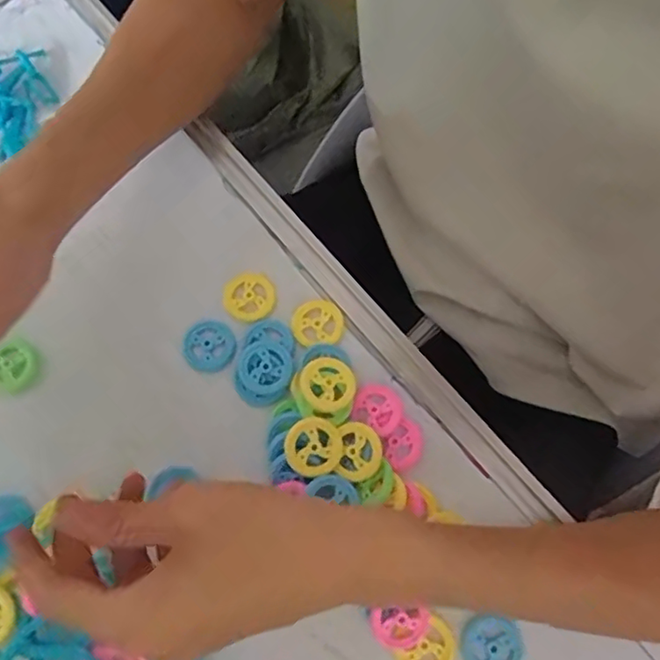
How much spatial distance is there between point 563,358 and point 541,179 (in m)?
0.139

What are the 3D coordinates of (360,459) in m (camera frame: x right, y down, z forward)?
(0.016, 0.067, 0.305)

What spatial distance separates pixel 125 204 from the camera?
365mm

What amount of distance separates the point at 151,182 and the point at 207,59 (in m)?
0.082

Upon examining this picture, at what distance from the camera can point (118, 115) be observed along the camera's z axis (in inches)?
12.44

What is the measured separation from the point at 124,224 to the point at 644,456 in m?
0.441

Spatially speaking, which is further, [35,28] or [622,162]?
[35,28]

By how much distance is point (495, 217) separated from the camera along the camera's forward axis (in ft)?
1.278

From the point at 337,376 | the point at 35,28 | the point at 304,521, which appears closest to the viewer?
the point at 304,521

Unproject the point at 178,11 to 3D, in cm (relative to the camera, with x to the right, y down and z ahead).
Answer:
(-8.6, -18.0, 33.4)

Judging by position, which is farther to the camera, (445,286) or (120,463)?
(445,286)

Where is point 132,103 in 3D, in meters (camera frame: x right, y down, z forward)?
(-0.108, -0.125, 0.324)

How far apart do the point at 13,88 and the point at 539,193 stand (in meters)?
0.342

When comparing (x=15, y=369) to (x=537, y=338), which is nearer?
(x=15, y=369)

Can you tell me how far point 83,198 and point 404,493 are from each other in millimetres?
222

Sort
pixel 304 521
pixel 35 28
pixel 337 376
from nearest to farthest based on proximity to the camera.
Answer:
pixel 304 521
pixel 337 376
pixel 35 28

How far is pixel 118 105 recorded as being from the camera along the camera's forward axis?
0.316 metres

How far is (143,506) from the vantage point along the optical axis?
237 millimetres

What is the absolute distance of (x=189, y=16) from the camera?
1.108ft

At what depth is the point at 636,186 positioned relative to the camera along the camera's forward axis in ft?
1.043

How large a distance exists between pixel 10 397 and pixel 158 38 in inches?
8.50

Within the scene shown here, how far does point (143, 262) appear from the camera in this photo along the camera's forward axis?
372 mm

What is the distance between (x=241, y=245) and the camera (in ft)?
1.314
